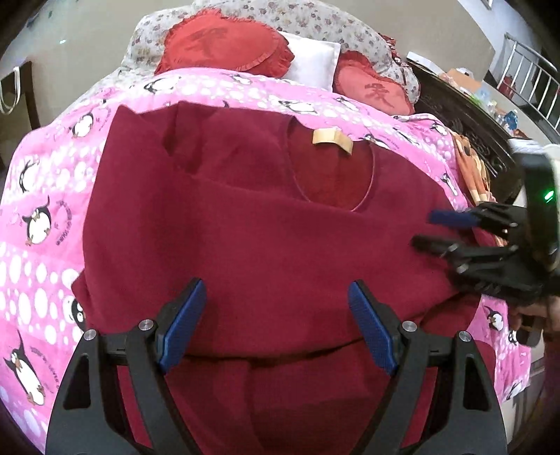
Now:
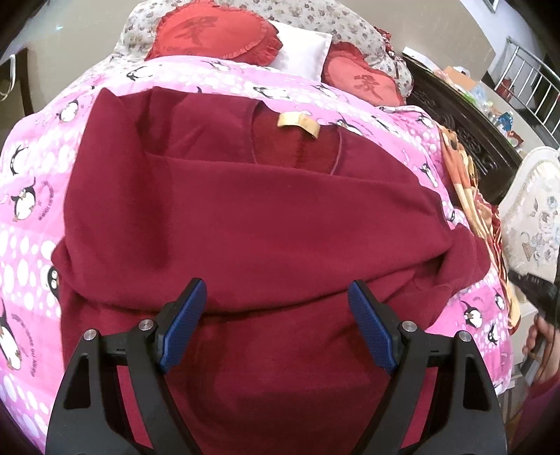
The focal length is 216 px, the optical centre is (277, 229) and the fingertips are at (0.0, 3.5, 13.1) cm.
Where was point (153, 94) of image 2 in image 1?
[180, 108]
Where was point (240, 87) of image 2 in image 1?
[266, 101]
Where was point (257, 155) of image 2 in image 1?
[296, 175]
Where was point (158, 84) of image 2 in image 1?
[182, 98]
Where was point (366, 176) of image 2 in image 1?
[400, 193]
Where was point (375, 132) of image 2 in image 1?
[400, 145]
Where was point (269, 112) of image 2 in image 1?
[303, 128]
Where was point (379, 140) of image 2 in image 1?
[405, 153]
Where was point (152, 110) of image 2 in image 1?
[179, 125]
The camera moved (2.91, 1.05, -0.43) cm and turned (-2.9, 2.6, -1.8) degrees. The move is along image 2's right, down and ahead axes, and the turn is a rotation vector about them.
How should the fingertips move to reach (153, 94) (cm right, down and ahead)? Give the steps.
Match in image 1: (180, 108)
Lens distortion: too large to triangulate
Depth by eye ≈ 15.4 cm
Right of the camera ≈ -12.1 cm
Down from the camera ≈ -13.1 cm
From the fingertips = (right, down, depth) - fingertips = (-12.1, -13.1, 15.4) - (0.0, 3.5, 13.1) = (-12.1, -16.6, 2.3) cm
Would closing now pinch that exact spot? no
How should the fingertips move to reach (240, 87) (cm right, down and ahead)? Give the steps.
Match in image 1: (266, 101)
Lens distortion: too large to triangulate
Depth by eye ≈ 24.3 cm
Right of the camera ≈ -4.9 cm
Down from the camera ≈ -19.2 cm
From the fingertips = (right, down, depth) - fingertips = (-4.9, -19.2, 24.3) - (0.0, 3.5, 13.1) = (-4.9, -22.7, 11.2) cm
Would closing now pinch that exact spot? no
